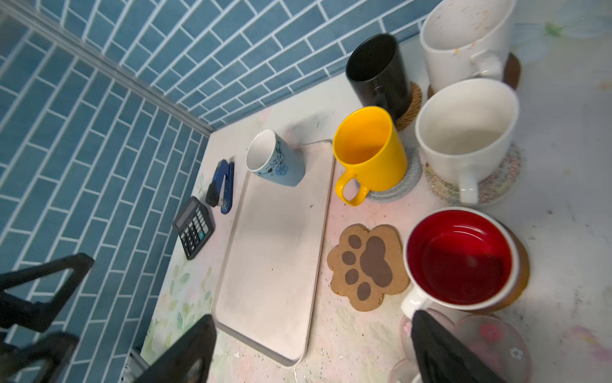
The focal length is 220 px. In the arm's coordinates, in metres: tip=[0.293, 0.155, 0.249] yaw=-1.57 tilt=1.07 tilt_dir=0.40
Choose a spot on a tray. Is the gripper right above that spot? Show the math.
Tray: pixel (275, 248)
Going straight down, the gripper lands at: (419, 319)
Offset right in the image ≈ -0.249 m
Offset up in the image ≈ 0.122 m
Image right, in the arm's axes = (cos(yaw), sin(yaw)) = (cos(-1.57), sin(-1.57)) = (0.001, -1.000)
Image up, in the arm's axes = (-sin(yaw), cos(yaw)) = (1.000, 0.001)
Move = offset right × image right + offset up × image up = -0.249 × (0.001, -1.000) + 0.122 × (1.000, 0.001) = (0.122, 0.249) m
Target = tip + move = (0.293, 0.155) + (0.122, 0.249) = (0.415, 0.404) m
Length of the move = √(0.122² + 0.249²) = 0.277 m
Lined up (within 0.02 m)? 0.277 ≥ 0.02, so no
